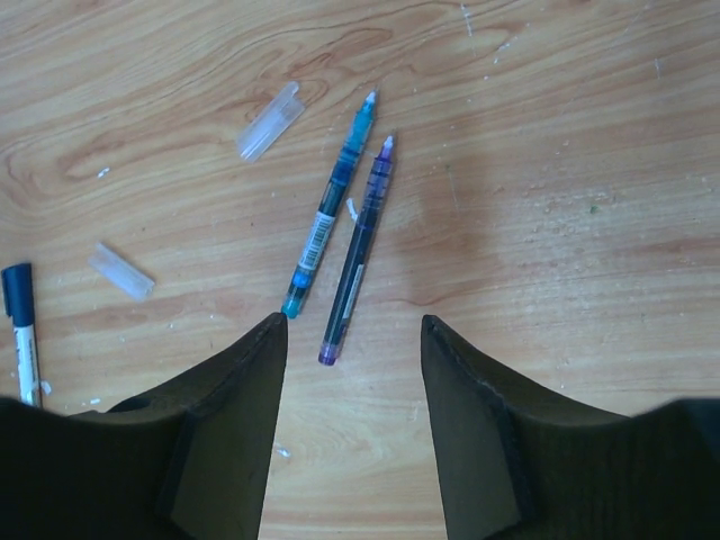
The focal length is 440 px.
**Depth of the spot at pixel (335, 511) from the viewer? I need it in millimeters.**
~258 millimeters

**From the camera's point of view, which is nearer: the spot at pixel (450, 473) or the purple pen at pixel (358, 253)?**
the spot at pixel (450, 473)

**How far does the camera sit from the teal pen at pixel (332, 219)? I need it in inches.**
~8.5 inches

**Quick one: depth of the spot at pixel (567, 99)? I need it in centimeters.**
~18.7 centimeters

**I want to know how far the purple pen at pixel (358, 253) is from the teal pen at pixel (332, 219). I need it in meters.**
~0.021 meters

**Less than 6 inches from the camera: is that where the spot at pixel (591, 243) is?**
no

